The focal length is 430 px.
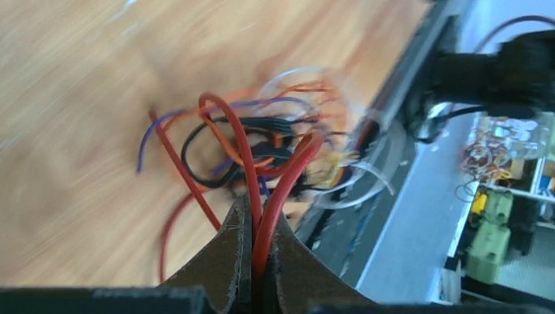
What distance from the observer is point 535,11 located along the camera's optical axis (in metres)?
0.740

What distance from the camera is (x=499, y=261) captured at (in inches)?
152.51

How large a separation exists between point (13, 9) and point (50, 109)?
36 millimetres

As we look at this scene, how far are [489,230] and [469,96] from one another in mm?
4037

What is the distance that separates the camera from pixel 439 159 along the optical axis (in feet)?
2.221

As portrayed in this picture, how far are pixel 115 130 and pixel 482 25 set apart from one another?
2.445 ft

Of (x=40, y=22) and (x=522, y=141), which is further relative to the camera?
(x=522, y=141)

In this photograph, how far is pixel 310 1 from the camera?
0.293 meters

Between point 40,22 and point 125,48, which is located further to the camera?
point 125,48

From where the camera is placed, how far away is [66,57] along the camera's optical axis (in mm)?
159

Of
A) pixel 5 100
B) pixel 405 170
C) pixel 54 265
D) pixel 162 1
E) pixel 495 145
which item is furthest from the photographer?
pixel 495 145

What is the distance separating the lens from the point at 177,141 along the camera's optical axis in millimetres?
215

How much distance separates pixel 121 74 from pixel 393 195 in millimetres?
392

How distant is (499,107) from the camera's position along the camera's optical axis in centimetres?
49.7

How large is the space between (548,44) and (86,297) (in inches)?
21.17

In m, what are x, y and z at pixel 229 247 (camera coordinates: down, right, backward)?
(0.021, -0.011, -0.099)

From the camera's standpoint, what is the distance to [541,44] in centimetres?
46.4

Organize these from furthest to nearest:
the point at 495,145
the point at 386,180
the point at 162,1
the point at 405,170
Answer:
the point at 495,145
the point at 405,170
the point at 386,180
the point at 162,1

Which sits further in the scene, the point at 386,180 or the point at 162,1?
the point at 386,180

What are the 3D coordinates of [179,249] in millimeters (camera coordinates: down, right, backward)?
(50, -54, -230)

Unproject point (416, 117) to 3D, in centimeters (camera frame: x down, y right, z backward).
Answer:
(-4.8, 16.6, -51.8)

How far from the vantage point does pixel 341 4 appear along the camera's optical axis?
330mm

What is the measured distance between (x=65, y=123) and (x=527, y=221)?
182.85 inches
